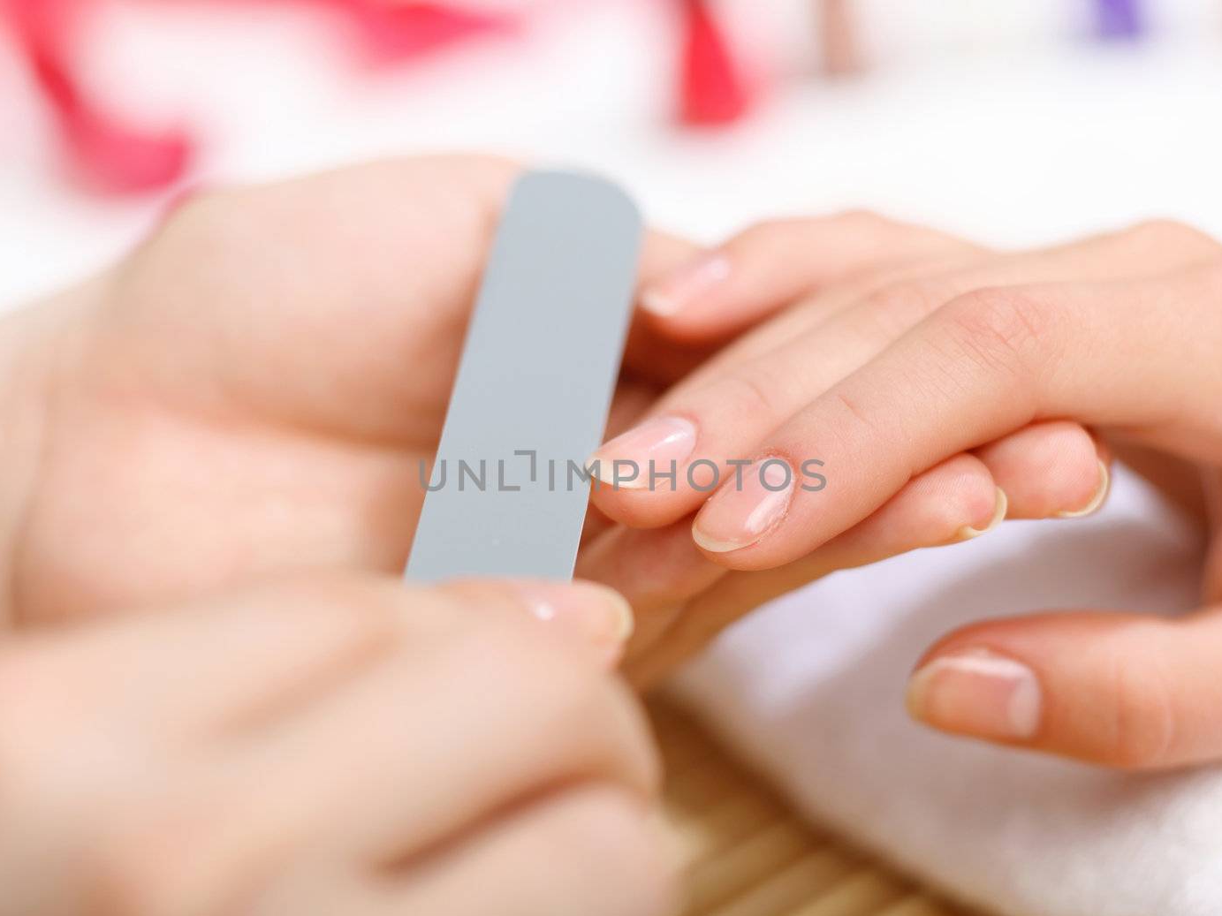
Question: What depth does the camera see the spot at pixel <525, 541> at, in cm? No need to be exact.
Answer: 22cm from the camera.

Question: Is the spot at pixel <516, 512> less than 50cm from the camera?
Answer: yep

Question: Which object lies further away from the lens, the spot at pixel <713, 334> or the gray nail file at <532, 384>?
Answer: The spot at pixel <713, 334> is the more distant one.

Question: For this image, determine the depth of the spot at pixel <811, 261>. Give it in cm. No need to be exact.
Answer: Approximately 28cm.

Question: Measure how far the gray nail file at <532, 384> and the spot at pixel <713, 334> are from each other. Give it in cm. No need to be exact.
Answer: I get 5cm.

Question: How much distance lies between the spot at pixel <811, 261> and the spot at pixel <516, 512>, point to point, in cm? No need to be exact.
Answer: Straight line: 9cm.

